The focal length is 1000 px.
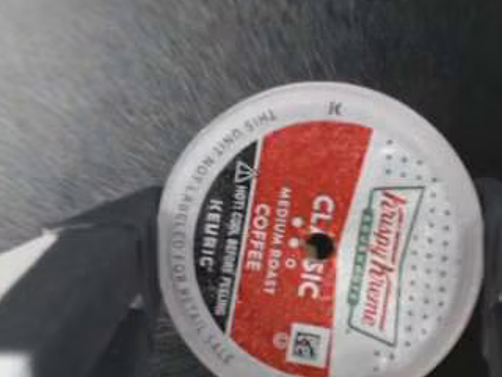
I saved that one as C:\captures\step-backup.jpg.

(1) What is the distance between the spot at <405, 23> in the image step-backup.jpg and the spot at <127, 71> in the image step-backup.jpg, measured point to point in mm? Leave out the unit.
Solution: 54
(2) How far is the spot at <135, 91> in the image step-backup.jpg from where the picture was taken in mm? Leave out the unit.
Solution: 195
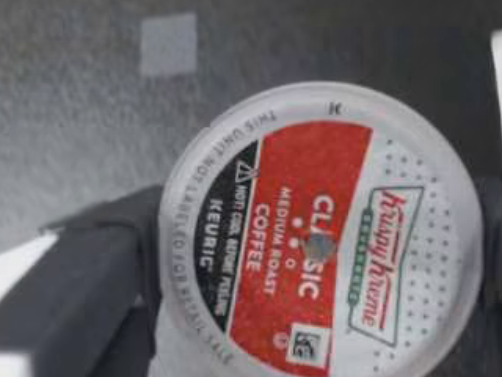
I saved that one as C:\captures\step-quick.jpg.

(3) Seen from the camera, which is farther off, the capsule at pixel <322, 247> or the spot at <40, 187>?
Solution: spot at <40, 187>
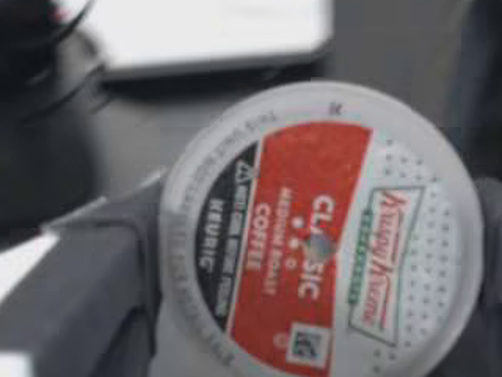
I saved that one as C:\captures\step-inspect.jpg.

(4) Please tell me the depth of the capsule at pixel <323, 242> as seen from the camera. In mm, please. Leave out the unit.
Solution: 118
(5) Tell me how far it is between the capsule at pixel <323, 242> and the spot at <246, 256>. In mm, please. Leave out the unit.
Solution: 9
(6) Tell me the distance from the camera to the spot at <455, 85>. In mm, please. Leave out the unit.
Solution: 272
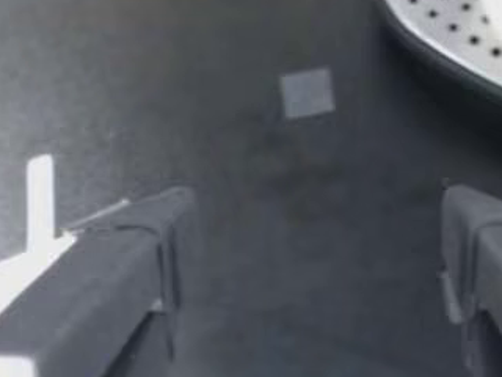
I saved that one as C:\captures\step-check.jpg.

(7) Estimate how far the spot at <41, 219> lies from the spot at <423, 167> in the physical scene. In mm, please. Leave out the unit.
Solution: 147
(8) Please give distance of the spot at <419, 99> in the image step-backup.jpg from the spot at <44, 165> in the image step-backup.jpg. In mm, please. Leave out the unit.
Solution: 74
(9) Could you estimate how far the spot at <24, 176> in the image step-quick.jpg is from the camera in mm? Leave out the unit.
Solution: 314
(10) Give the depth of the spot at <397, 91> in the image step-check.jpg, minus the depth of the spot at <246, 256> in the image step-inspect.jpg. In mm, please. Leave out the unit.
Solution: 263
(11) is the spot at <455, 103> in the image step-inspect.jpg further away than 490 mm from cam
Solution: nope
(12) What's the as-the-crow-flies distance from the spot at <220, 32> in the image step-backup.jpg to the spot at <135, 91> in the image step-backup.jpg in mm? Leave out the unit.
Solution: 20
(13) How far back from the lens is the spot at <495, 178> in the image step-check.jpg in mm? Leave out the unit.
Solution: 365
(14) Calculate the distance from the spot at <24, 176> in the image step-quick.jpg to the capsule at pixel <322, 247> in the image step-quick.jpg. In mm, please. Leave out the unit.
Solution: 211
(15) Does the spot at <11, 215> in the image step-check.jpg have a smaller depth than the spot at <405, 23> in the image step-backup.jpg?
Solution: nope
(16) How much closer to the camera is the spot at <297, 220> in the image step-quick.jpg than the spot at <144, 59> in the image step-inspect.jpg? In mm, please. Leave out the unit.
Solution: 714
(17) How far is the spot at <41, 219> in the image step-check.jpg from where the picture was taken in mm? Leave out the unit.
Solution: 389
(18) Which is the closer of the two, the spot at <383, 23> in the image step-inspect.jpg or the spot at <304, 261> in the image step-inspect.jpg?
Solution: spot at <304, 261> in the image step-inspect.jpg
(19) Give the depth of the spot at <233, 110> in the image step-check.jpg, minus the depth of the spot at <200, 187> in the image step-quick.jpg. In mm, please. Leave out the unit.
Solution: 271
